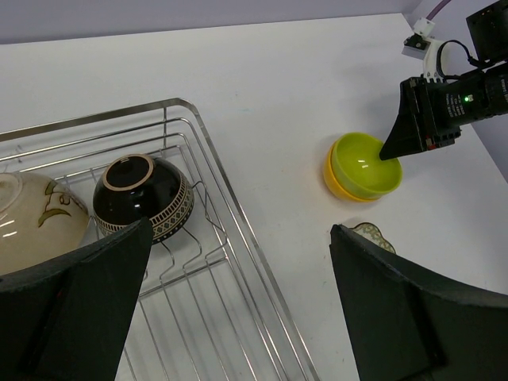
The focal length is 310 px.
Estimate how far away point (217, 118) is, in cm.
49.9
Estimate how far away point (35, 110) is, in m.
0.41
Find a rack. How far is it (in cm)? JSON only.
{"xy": [212, 319], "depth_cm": 39.8}
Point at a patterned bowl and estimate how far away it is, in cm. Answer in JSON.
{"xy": [140, 186], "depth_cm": 31.1}
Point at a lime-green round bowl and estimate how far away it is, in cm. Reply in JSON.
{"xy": [369, 178], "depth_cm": 50.1}
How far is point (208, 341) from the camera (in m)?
0.39
